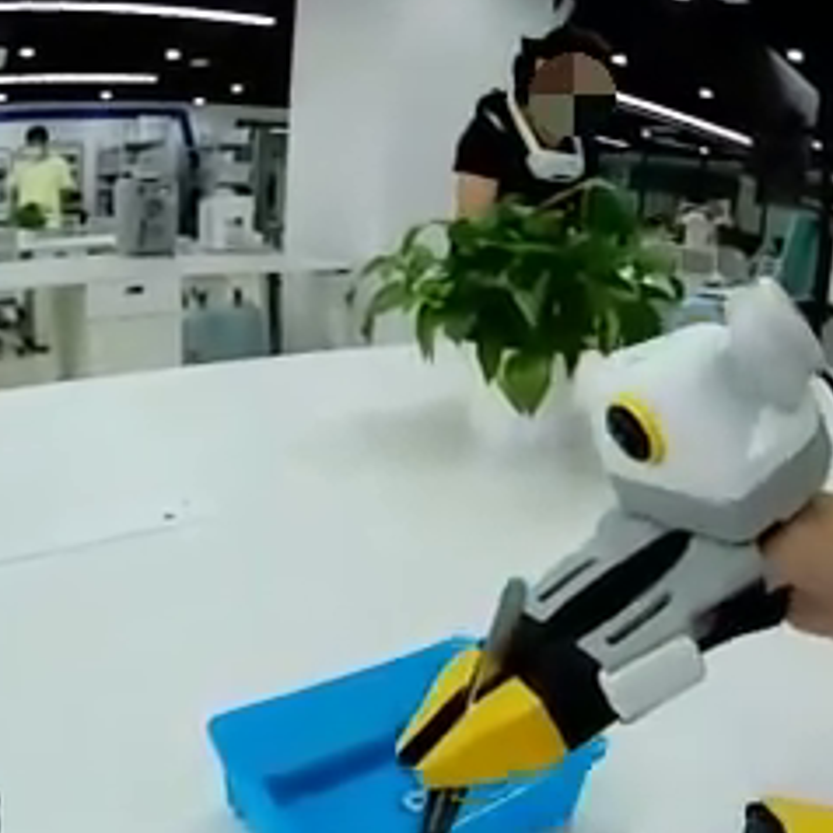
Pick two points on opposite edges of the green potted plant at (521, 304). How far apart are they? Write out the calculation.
Physical span ≈ 21.6 cm
Edge pixels: (468, 221), (568, 377)
Span in the image = sqrt((568 - 468)^2 + (377 - 221)^2) = 185 px
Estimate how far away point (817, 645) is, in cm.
49.9
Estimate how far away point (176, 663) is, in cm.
46.7
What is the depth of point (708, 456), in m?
0.221
